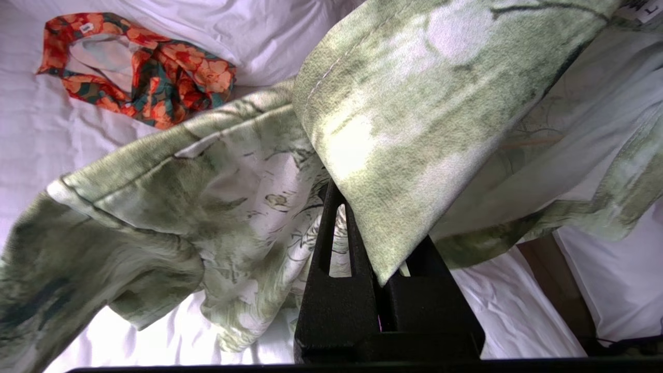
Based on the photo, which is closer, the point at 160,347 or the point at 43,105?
the point at 160,347

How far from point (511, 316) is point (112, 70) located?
1090 millimetres

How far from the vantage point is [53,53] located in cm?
80.2

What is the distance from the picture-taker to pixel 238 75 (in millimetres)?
896

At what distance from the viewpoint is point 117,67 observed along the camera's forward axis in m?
0.796

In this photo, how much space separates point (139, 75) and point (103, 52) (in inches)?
5.38

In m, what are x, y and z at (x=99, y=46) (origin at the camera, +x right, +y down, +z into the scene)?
(-0.555, -0.347, 0.797)

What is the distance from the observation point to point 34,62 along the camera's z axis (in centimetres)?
81.8

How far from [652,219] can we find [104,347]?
1.478 m

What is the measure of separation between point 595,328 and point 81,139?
1698 mm

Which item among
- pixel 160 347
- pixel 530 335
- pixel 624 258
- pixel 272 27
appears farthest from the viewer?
pixel 624 258

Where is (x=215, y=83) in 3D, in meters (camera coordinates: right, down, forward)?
(-0.285, -0.264, 0.823)

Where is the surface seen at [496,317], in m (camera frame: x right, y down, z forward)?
(0.365, 0.278, 0.726)

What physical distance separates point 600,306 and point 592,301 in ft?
0.095

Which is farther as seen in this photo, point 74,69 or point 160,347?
point 74,69

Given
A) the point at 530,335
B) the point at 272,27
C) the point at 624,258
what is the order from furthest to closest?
the point at 624,258 → the point at 272,27 → the point at 530,335

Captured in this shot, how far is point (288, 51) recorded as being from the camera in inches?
35.96

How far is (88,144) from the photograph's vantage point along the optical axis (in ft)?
2.420

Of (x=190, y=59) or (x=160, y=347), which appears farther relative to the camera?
(x=190, y=59)

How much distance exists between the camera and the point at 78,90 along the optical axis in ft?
2.573

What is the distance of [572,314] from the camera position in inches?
50.77

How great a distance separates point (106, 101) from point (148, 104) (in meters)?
0.105

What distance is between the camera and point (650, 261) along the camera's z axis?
102.6cm
